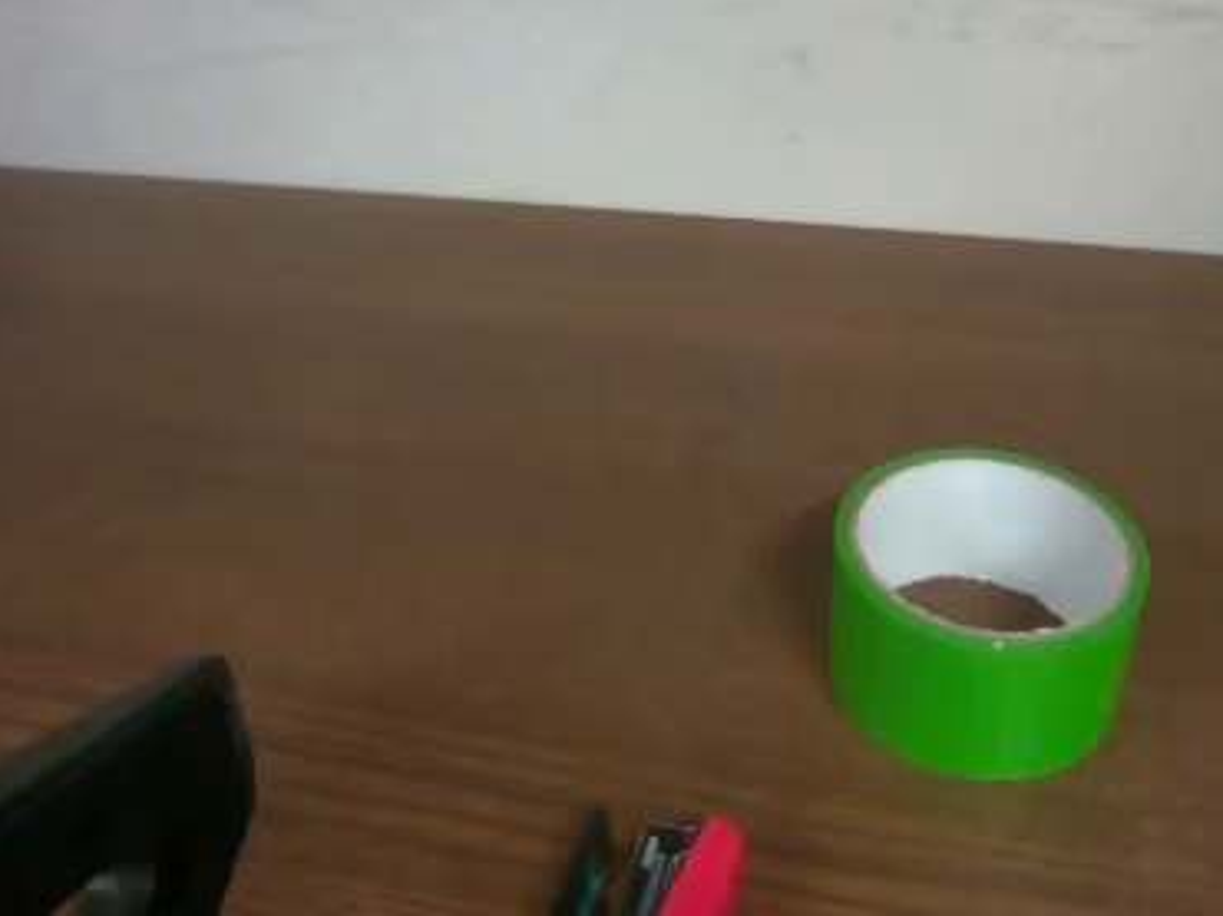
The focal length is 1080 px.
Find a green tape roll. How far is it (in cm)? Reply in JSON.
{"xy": [989, 702], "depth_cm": 28.1}
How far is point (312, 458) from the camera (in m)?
0.426
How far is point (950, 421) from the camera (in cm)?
45.3
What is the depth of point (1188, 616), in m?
0.352
